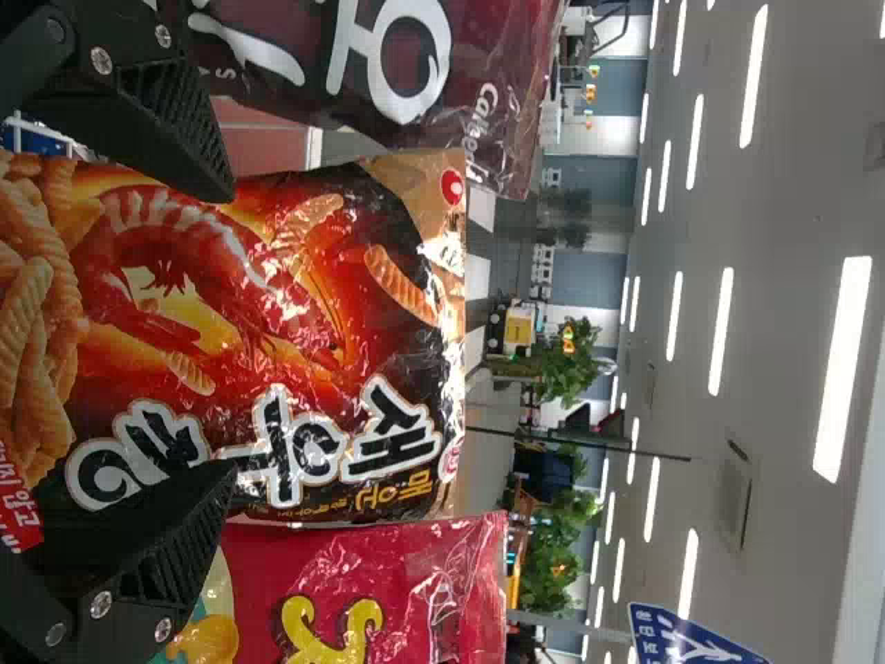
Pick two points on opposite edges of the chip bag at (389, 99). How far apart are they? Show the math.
Actual size ≈ 12.9 cm
Opposite edges: (237, 99), (541, 99)
Size in pixels = 541 − 237 = 304 px
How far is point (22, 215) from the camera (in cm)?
17.3
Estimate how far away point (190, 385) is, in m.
0.187
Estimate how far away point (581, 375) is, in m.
7.250
